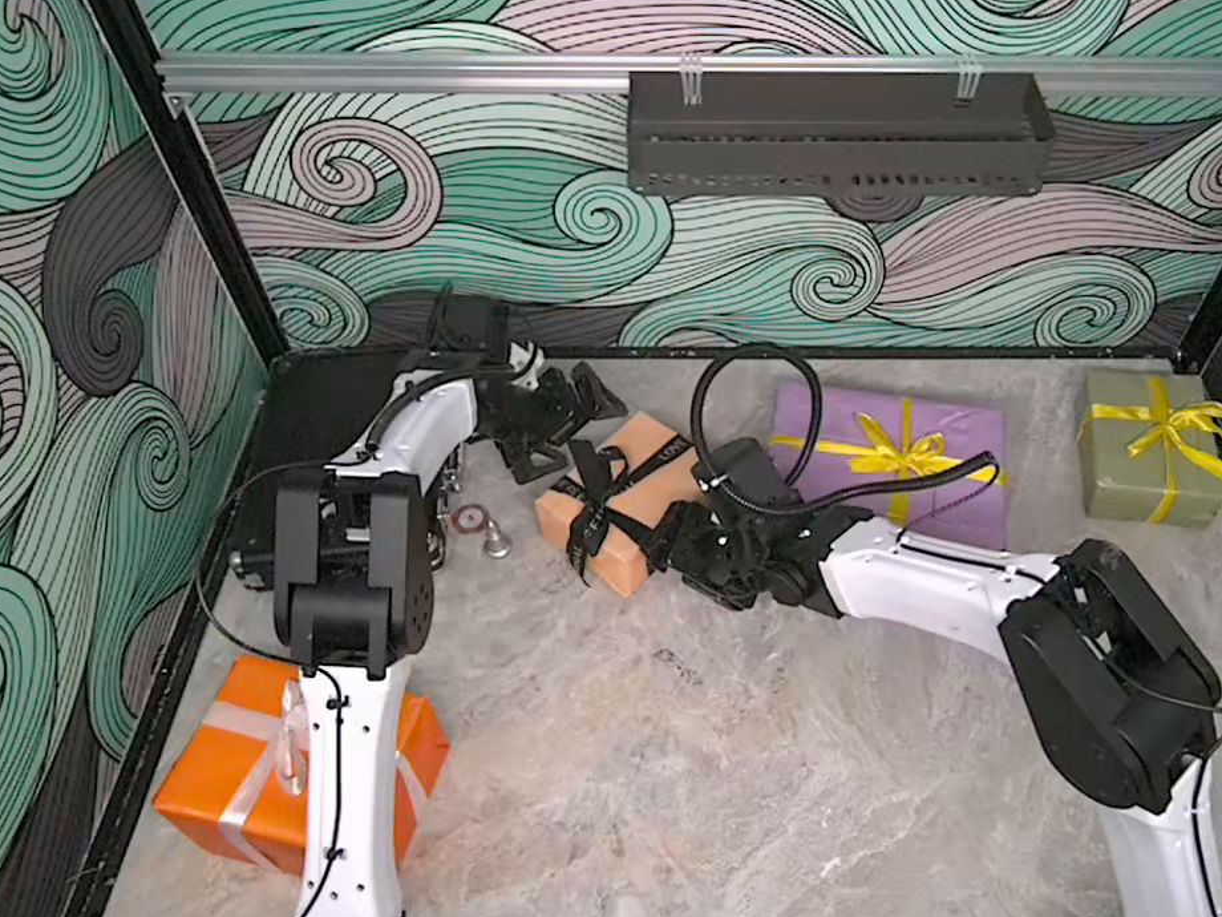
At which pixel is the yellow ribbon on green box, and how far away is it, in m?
(1177, 431), 1.062 m
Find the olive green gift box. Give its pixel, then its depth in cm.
(1150, 444), 105.4 cm
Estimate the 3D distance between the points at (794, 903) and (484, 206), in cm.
79.8
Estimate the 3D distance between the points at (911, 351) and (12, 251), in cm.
97.9
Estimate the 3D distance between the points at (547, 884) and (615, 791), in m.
0.096
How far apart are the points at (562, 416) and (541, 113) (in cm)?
33.2
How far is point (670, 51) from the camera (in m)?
0.975
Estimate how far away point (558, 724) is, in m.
0.919
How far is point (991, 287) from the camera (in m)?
1.211
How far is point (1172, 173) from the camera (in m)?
1.090
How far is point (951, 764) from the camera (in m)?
0.900
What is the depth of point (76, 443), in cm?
88.7
